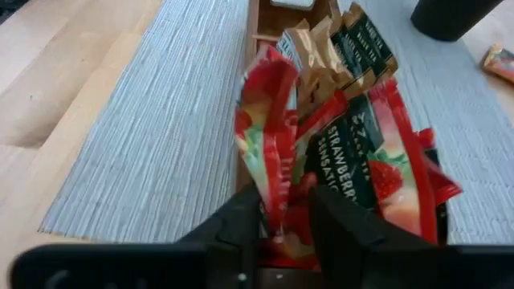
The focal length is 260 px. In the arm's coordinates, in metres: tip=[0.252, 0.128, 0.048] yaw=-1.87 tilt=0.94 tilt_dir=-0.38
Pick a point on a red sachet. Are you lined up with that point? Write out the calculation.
Red sachet: at (269, 137)
Spot straight below the gripper: (283, 190)
Offset right in the picture: about -0.008 m
Offset up in the picture: about 0.015 m
Picture right, in the arm's axes = (cos(yaw), sin(yaw)) = (cos(-1.87), sin(-1.87)) = (-0.295, -0.956)
Picture up, in the arm's axes = (-sin(yaw), cos(yaw)) = (0.956, -0.295)
Move = offset right * picture right + offset up * picture up = -0.008 * (-0.295, -0.956) + 0.015 * (0.956, -0.295) = (0.017, 0.003) m
Target = tip + move = (0.252, 0.128) + (0.017, 0.003) = (0.269, 0.131) m
Length of the move = sqrt(0.017^2 + 0.003^2) = 0.017 m
Lined up (within 0.02 m)? 0.017 < 0.02, so yes
